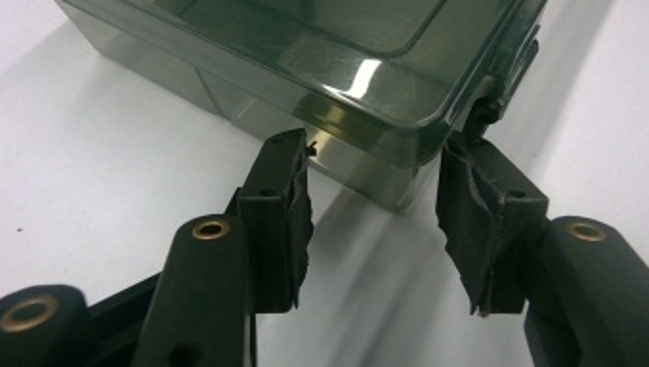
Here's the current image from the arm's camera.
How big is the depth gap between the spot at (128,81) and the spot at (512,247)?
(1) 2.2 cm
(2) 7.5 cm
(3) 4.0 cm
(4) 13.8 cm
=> (2)
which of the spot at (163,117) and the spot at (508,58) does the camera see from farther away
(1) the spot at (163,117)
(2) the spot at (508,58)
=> (1)
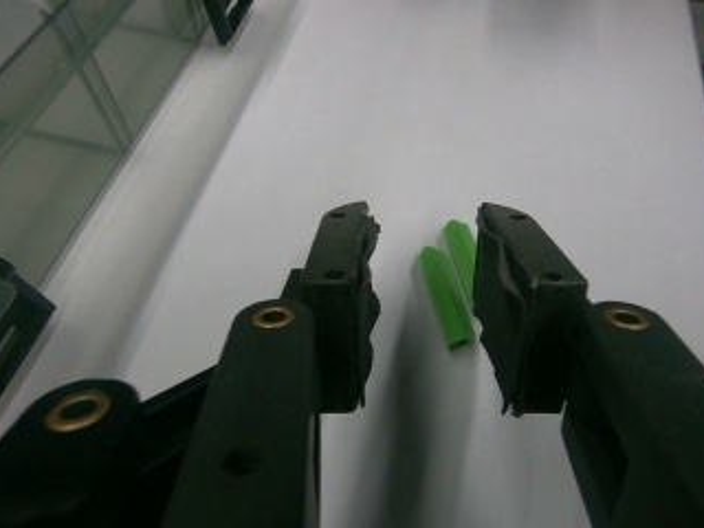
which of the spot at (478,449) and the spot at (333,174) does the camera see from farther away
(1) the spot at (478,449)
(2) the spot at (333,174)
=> (2)
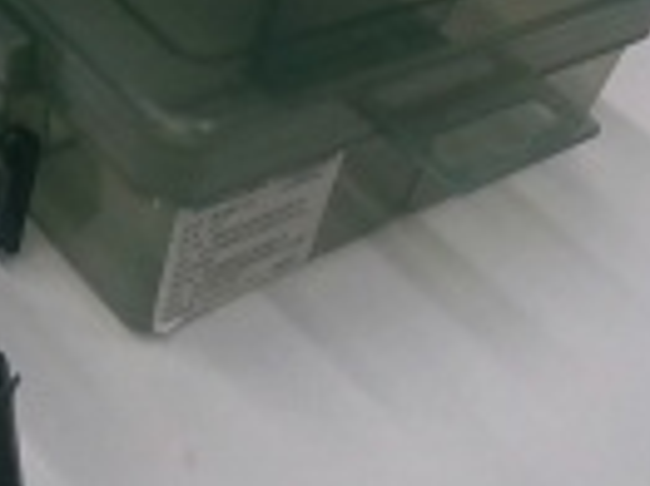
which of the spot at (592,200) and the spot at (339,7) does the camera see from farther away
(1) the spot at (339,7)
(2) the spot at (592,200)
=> (2)
